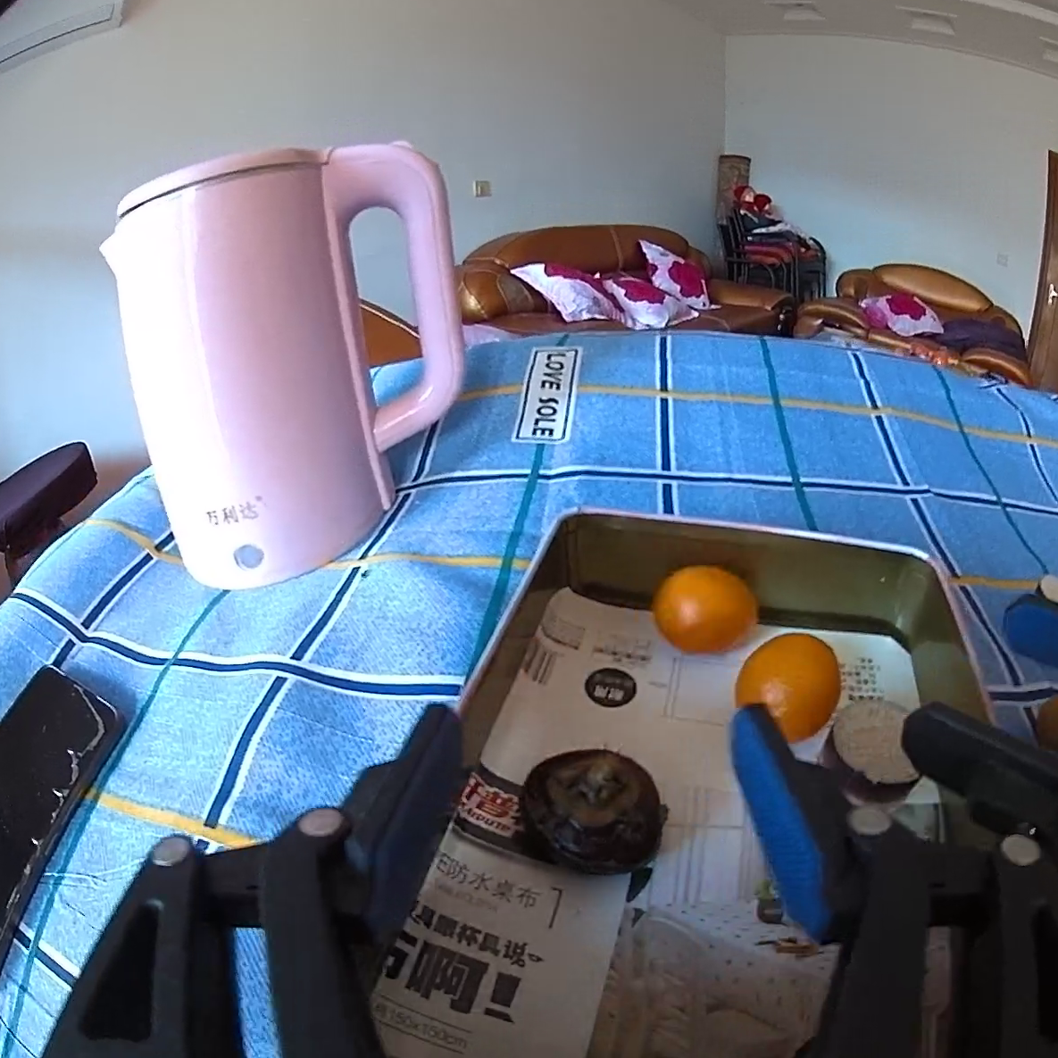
### Sorting by position in the frame with the lowest in the image listed first, which of the pink kettle @ column 230, row 257 or the orange @ column 706, row 612 comes first?
The orange

### In a 1x2 grid whose cells are indexed by increasing x, which cell contains the pink kettle @ column 230, row 257, column 0 or column 1?
Column 0

### Would the claim 'the pink kettle @ column 230, row 257 sits to the left of the orange @ column 706, row 612 from the camera's view' be a mistake?
No

### Which is nearer to bumping into the bottom border of the picture: the orange @ column 706, row 612 or the pink kettle @ column 230, row 257?
The orange

### Which way, right or left, should the robot turn its wrist to bring the orange @ column 706, row 612 to the middle of the picture?
Right

